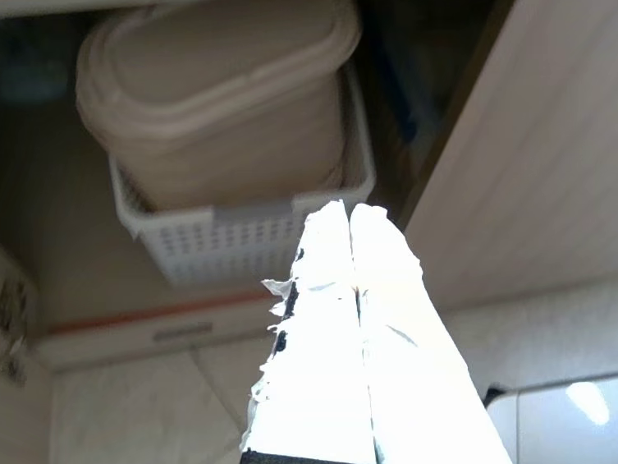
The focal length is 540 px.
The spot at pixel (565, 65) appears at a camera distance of 326 mm.
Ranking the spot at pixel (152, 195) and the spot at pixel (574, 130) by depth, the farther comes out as the spot at pixel (152, 195).
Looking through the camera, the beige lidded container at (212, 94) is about 437 mm away.
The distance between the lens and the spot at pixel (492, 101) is 343 mm.
